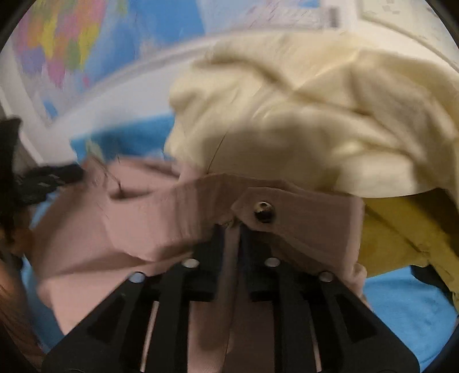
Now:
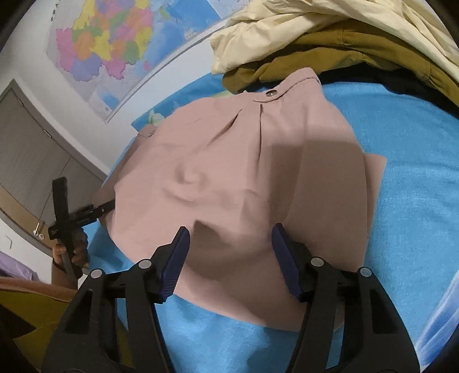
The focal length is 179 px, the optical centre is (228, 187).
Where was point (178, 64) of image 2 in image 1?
[124, 90]
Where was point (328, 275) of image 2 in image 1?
on the gripper
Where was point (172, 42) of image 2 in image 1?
[122, 54]
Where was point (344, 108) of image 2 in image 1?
hidden
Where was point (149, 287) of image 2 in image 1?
on the gripper
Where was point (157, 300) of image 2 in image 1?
on the gripper
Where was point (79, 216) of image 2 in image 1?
moved
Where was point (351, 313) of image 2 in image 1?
on the gripper
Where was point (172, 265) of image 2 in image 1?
on the gripper
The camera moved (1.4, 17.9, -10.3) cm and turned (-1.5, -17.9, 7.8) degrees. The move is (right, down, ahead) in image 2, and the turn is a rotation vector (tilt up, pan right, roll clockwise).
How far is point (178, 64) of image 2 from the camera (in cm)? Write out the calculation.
In image 1: (124, 90)
Lens distortion: too large to triangulate
Depth ~ 39.4 cm
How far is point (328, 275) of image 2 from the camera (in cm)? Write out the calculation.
In image 1: it moves with the camera, so can't triangulate
Depth ~ 6.2 cm
